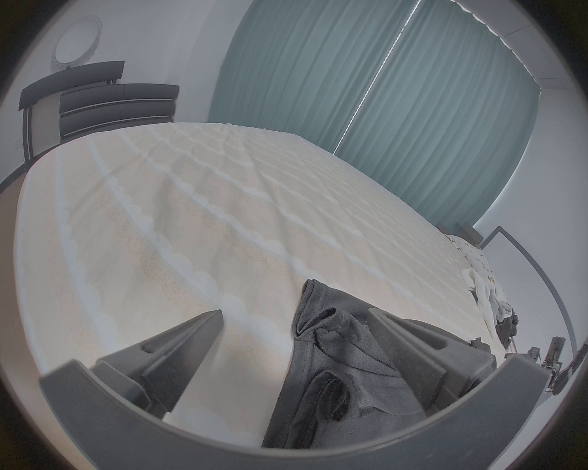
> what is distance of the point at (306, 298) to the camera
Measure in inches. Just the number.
5.3
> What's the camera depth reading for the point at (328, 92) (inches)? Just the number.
43.3
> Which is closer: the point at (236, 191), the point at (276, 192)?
point at (236, 191)
